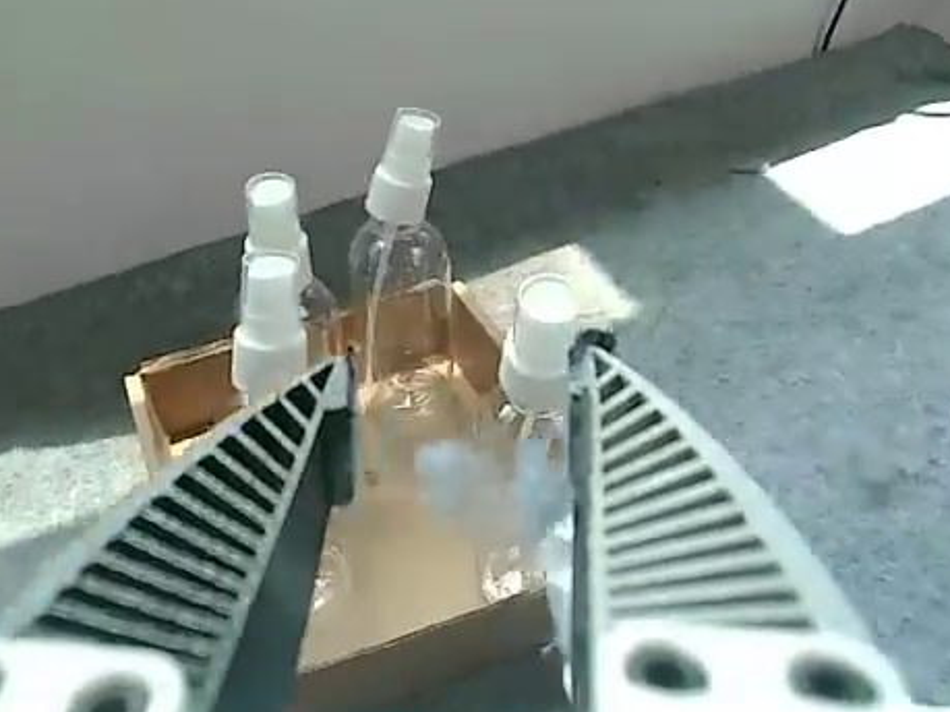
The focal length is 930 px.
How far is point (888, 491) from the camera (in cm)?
36.9
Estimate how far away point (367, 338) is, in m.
0.39
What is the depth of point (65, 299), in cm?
49.8
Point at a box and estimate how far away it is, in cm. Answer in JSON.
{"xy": [373, 659], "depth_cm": 29.3}
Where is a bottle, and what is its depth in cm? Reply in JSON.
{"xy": [396, 251], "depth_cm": 36.7}
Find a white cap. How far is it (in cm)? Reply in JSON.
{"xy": [402, 179], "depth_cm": 34.5}
